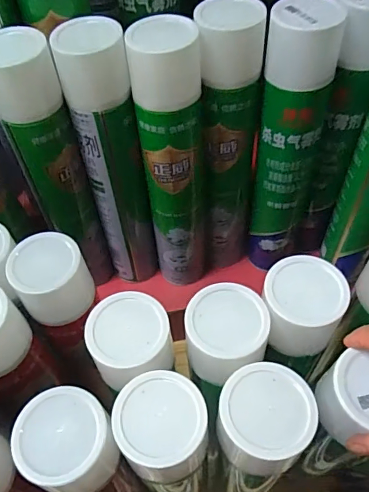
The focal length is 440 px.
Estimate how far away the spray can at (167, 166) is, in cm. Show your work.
Edges: (158, 14), (196, 281)
Physical span: about 30.7 cm
Apparent span = sqrt((196 - 158)^2 + (281 - 14)^2) = 270 px
Distance = focal length * physical span / apparent span = 440 * 30.7 / 270 = 50.0 cm
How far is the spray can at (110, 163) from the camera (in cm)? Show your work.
Edges: (83, 17), (123, 279)
Physical span: about 30.6 cm
Apparent span = sqrt((123 - 83)^2 + (279 - 17)^2) = 265 px
Distance = focal length * physical span / apparent span = 440 * 30.6 / 265 = 50.8 cm
